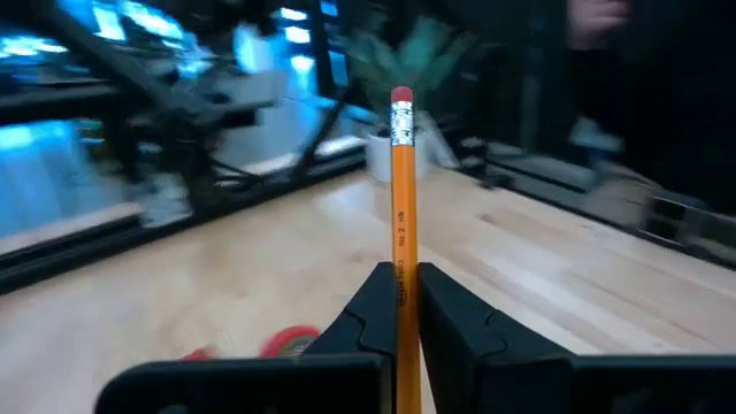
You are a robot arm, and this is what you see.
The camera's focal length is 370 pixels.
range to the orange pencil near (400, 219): 4.2in
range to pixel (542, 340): 2.4in
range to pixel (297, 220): 20.2in
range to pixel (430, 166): 24.8in
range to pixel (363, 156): 25.8in
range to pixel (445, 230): 18.1in
